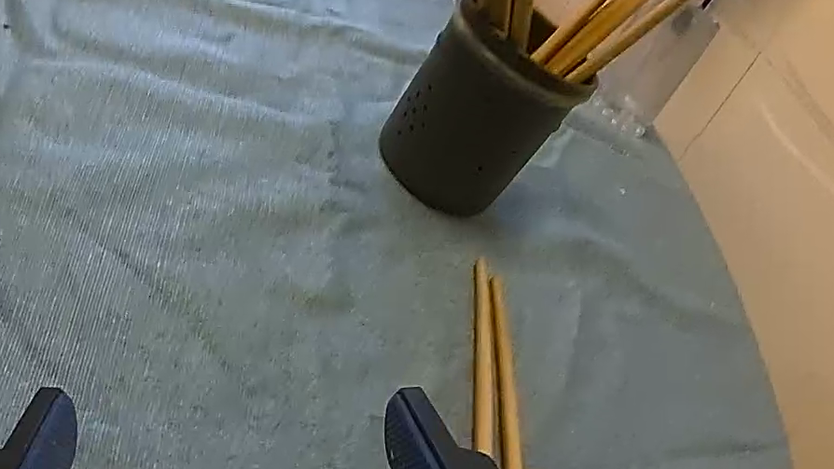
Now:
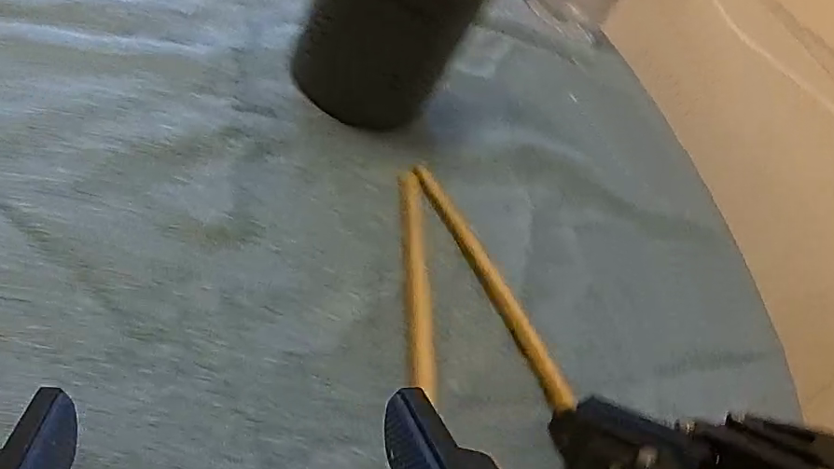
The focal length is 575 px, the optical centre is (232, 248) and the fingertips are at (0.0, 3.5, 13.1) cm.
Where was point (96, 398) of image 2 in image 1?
[205, 443]
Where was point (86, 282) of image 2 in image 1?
[199, 335]
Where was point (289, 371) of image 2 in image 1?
[373, 433]
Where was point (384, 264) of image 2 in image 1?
[455, 342]
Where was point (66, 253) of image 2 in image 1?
[181, 306]
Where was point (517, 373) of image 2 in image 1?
[558, 447]
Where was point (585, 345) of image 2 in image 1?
[616, 426]
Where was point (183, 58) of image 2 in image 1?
[283, 125]
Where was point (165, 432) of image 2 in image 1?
out of view
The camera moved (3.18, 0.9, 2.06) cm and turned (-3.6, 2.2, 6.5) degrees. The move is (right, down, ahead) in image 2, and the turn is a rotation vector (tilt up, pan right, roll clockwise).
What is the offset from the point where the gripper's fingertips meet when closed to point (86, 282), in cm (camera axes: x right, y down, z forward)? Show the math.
Same point in image 1: (199, 335)
Lens distortion: small
Without the rotation = (199, 335) rotated by (3.6, -2.2, -6.5) degrees = (185, 303)
Parallax in x = 185 - 86 = 99 px
Pixels from centre = 185 - 232 = -47 px
Depth = (focal length × move right - pixels from centre × move ahead) / parallax = (575 × 3.18 - (-47) × 2.06) / 99 = (1828.5 - (-96.82)) / 99 = 1925.32 / 99 = 19.4 cm
Right of the camera ≈ -5.1 cm
Down from the camera ≈ 1.2 cm
From the fingertips = (right, down, depth) - fingertips = (-5.1, 1.2, 19.4) - (0.0, 3.5, 13.1) = (-5.1, -2.3, 6.3) cm
Is that point where the fingertips would close? no
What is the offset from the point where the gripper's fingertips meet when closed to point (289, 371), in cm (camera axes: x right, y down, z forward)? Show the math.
Same point in image 1: (373, 433)
Lens distortion: too large to triangulate
Depth ≈ 18.4 cm
Right of the camera = (x - centre x) × depth / focal length = (289 - 232) × 18.4 / 575 = 1.8 cm
Down from the camera = (y - centre y) × depth / focal length = (371 - 248) × 18.4 / 575 = 3.9 cm
From the fingertips = (right, down, depth) - fingertips = (1.8, 3.9, 18.4) - (0.0, 3.5, 13.1) = (1.8, 0.4, 5.3) cm
Is that point where the fingertips would close? no
